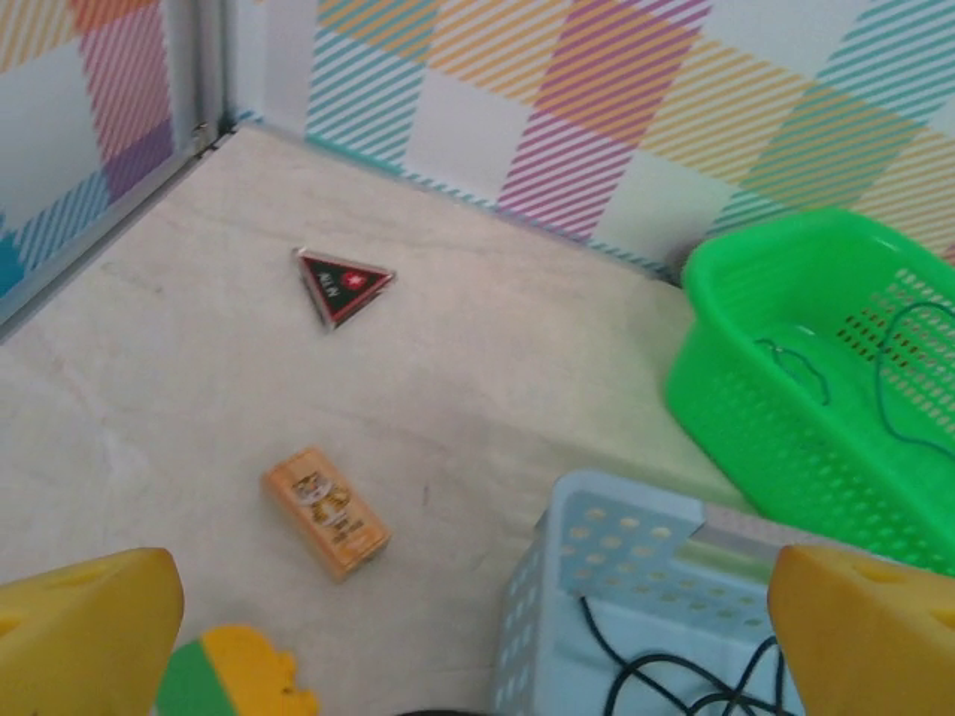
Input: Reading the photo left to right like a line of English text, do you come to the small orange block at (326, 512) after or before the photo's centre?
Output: before
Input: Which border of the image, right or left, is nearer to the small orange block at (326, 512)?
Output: left
